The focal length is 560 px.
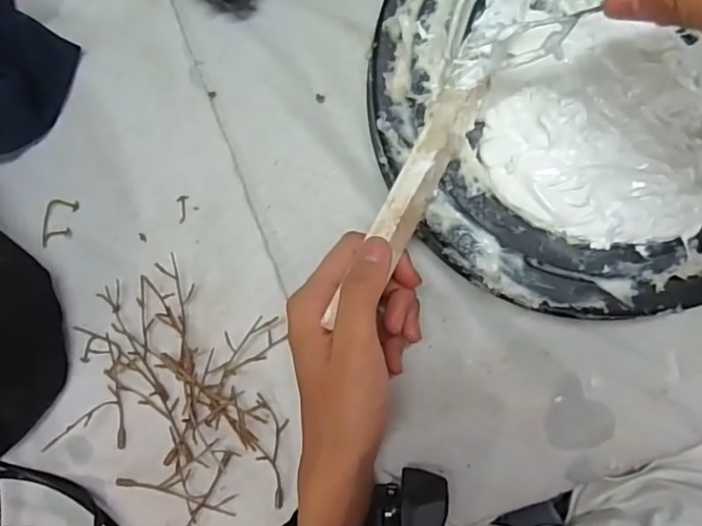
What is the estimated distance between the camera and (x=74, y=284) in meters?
0.384

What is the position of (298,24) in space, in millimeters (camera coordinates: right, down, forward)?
(-36, -161, 376)

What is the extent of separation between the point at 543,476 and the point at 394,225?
194mm

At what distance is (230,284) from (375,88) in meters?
0.157

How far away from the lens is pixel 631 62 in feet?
1.033

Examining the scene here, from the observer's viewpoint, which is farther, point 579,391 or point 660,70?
point 579,391

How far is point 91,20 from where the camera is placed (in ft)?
1.238

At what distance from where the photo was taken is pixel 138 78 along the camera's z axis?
14.74 inches

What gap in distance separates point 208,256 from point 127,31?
162 mm

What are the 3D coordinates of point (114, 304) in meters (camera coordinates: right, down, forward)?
(-0.160, 0.028, 0.376)

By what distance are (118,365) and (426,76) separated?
0.895ft

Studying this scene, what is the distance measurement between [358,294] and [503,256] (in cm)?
10.0

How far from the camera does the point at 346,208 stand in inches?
14.57

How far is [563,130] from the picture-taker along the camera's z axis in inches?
12.24

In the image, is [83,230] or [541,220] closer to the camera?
[541,220]

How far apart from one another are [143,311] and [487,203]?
23.4 centimetres

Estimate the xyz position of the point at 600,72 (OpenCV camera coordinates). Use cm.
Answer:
(13.9, -10.7, 31.3)

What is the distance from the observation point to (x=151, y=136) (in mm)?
375

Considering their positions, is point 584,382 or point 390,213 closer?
point 390,213

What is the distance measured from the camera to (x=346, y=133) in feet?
1.211

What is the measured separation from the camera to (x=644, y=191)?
0.313 meters
